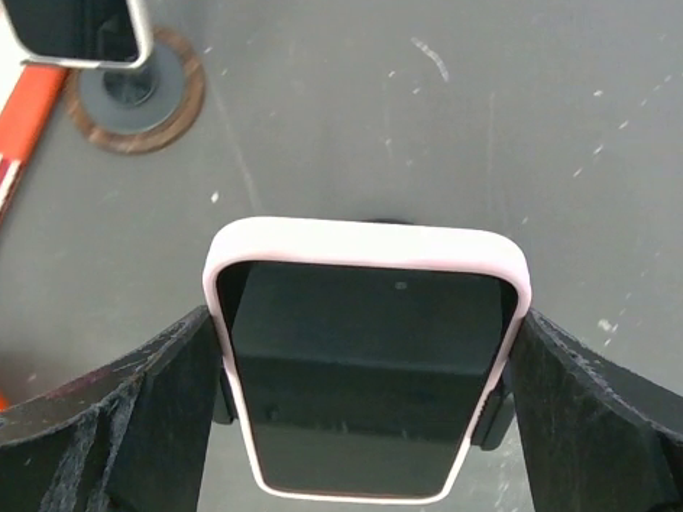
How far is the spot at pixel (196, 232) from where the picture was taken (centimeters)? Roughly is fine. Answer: 38 cm
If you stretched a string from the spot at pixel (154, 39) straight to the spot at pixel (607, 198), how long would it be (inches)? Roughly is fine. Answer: 13 in
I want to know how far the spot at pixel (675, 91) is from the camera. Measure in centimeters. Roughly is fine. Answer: 39 cm
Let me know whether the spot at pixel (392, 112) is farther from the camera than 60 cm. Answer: no
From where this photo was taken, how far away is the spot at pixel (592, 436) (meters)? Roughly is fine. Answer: 0.09 m
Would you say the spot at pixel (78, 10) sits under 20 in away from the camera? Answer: yes
